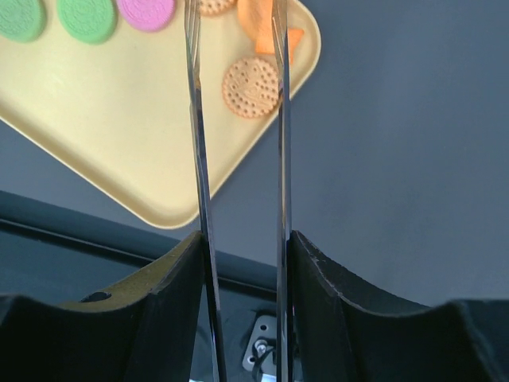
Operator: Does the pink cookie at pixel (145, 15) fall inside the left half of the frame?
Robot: Yes
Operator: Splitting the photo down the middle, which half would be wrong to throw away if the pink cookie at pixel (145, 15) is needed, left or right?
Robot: Left
